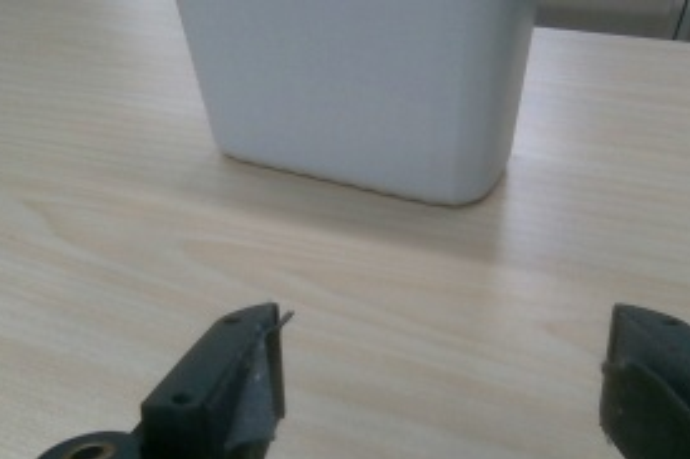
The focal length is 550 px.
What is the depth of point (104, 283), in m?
0.21
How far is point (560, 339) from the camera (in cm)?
18.5
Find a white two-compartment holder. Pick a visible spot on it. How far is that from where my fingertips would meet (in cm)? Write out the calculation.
Where the fingertips would meet: at (438, 334), depth ≈ 11.2 cm
White two-compartment holder: at (363, 89), depth ≈ 22.1 cm
Forward = object depth - fingertip depth = 22.1 - 11.2 = 10.9 cm
Right of the fingertips ≈ -2.1 cm
Down from the fingertips ≈ -9.3 cm
Total distance = √(forward² + right² + down²) = √(10.9² + (-2.1)² + (-9.3)²) = 14.5 cm
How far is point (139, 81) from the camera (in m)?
0.35
